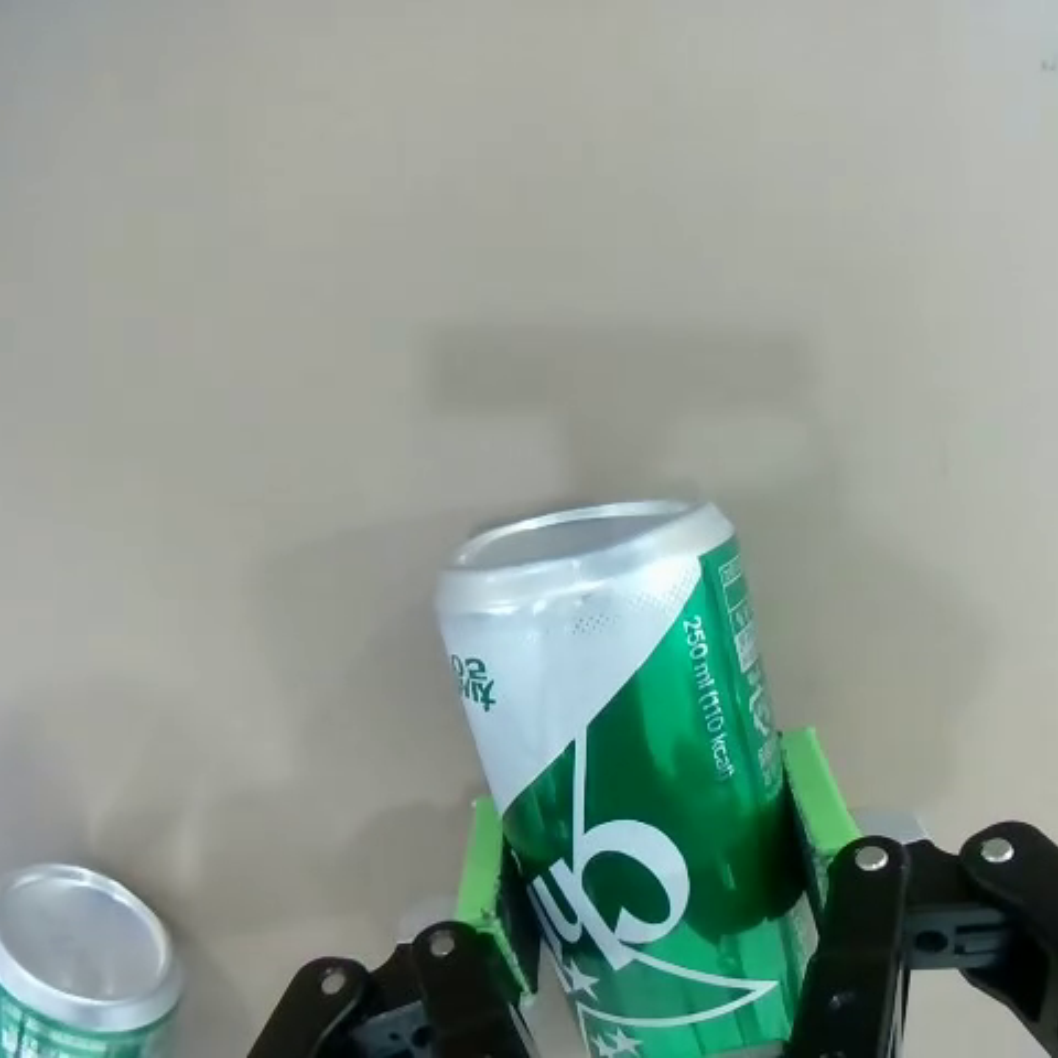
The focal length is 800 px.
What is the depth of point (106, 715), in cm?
14.3
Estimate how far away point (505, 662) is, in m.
0.11
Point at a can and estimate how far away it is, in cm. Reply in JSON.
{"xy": [596, 622], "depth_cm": 10.9}
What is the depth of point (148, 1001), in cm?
13.5
